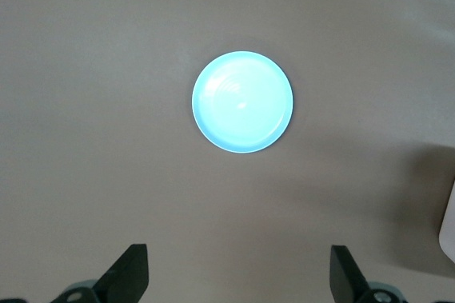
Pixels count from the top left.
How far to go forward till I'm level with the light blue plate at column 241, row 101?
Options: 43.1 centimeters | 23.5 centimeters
43.1 centimeters
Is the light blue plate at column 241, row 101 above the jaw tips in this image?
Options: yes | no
yes
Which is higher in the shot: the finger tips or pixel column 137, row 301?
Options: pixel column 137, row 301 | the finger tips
the finger tips
